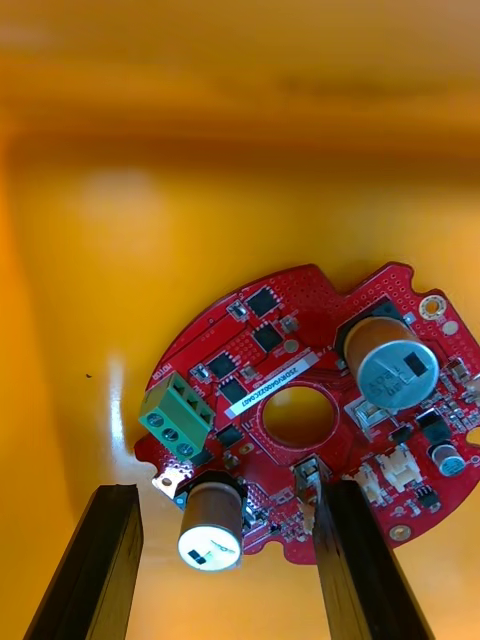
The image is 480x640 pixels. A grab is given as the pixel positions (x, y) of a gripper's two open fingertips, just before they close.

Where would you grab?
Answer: [[311, 397], [447, 299]]

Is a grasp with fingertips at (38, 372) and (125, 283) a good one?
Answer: No

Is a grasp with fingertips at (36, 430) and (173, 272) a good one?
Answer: No

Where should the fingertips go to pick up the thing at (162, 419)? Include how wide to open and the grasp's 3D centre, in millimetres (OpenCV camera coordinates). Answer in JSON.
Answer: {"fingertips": [[137, 445], [223, 370]], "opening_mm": 32, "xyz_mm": [-13, 25, 99]}

